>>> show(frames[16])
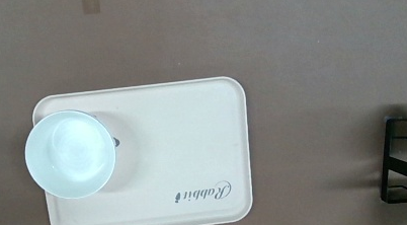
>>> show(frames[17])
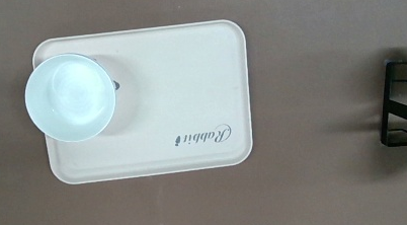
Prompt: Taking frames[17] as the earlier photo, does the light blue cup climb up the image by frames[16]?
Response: no

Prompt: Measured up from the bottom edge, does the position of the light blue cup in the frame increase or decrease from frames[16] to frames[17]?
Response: increase

